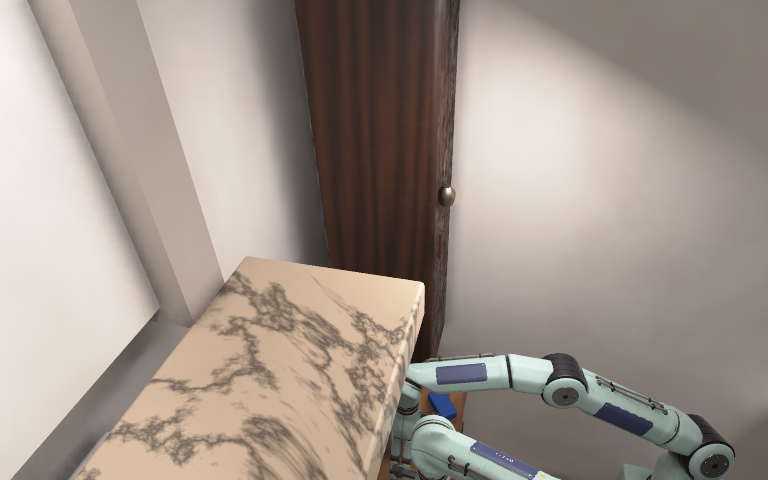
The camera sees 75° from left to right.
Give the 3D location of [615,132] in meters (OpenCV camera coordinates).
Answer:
(0.588, -0.273, 1.268)

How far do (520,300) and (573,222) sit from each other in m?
0.355

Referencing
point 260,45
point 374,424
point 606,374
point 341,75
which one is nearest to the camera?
point 374,424

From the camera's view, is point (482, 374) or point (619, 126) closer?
point (482, 374)

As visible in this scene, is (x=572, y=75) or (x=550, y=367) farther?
(x=572, y=75)

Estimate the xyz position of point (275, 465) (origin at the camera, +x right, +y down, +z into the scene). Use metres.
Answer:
(-0.133, 0.277, 0.614)

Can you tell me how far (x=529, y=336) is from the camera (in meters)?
1.771

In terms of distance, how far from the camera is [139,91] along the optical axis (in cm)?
63.8

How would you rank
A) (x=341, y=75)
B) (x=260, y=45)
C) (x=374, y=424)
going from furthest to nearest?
(x=260, y=45)
(x=341, y=75)
(x=374, y=424)

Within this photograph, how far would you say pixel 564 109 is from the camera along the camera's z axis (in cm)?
126.7

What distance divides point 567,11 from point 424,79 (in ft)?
1.305

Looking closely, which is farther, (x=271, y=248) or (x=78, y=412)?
(x=271, y=248)

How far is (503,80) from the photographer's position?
4.149ft

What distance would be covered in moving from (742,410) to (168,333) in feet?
6.078

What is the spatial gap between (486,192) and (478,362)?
53.9 centimetres

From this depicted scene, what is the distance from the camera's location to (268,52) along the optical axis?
1.199 m

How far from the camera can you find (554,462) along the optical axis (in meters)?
2.181

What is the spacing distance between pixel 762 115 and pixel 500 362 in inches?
32.85

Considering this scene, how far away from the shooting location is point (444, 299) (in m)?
1.728

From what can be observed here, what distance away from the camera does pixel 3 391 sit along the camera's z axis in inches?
22.43

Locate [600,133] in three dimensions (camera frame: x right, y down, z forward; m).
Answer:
(0.555, -0.273, 1.279)

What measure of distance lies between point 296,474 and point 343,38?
813mm

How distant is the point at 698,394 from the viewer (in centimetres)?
172.3
